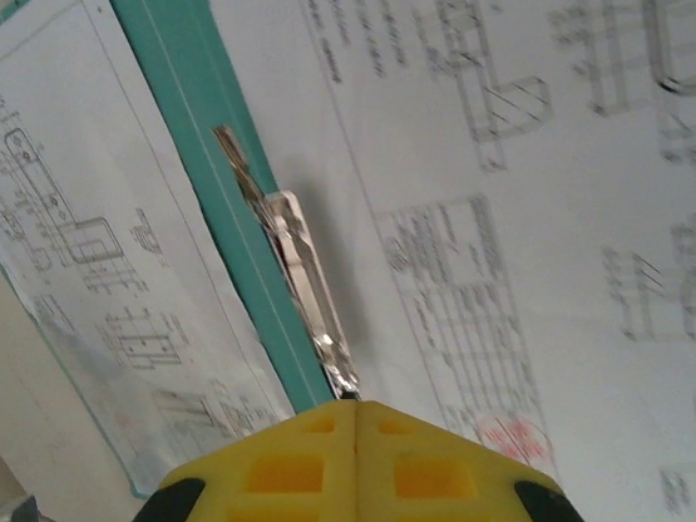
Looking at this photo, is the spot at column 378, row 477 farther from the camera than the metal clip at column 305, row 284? no
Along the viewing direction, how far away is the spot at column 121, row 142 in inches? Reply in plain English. The camera depth at the spot at column 121, row 142 is 7.9 inches.
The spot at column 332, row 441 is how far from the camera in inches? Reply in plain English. Measured from the camera, the spot at column 332, row 441 is 3.0 inches away.
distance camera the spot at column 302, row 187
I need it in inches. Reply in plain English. From where the picture was taken, the spot at column 302, row 187 is about 6.5 inches away.
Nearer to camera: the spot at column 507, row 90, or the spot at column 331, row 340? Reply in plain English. Of the spot at column 507, row 90 and the spot at column 331, row 340, the lower depth value goes to the spot at column 507, row 90.
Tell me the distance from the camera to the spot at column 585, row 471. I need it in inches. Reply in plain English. The distance between the lens and the spot at column 585, row 471 is 6.4 inches.
